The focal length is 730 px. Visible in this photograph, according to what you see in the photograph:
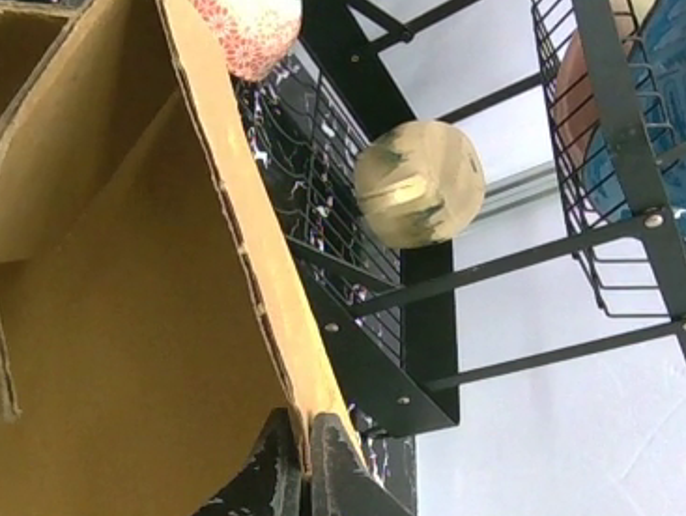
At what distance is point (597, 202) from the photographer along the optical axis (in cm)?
43.7

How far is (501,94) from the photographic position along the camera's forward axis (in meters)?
0.644

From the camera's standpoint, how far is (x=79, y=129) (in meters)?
0.143

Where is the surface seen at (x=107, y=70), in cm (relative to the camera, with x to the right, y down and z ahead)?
(-4.3, -3.4, 13.6)

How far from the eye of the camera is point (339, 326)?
44.1cm

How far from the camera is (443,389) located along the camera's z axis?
53.8cm

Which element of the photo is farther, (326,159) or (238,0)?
(326,159)

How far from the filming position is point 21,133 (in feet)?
0.413

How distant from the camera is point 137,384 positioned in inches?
6.84

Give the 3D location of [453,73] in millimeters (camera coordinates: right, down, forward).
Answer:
(104, -174, 726)

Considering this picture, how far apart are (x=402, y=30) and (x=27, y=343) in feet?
1.569

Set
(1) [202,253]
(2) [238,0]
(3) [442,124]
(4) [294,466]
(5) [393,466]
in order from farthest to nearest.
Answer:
(3) [442,124], (5) [393,466], (2) [238,0], (1) [202,253], (4) [294,466]

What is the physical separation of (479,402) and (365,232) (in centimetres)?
19.4

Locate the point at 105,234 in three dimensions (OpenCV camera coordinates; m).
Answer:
(-0.055, -0.005, 0.170)

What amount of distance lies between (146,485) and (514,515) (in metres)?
0.505

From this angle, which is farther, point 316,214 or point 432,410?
point 316,214

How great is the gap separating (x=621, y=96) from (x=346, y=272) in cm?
16.2

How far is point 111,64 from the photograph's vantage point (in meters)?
0.136

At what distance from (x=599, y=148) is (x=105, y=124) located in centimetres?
34.8

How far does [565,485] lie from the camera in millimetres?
606

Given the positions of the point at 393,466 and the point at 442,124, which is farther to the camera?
the point at 442,124

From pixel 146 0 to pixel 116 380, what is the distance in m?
0.089

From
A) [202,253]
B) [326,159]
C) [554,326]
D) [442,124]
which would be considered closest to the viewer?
[202,253]
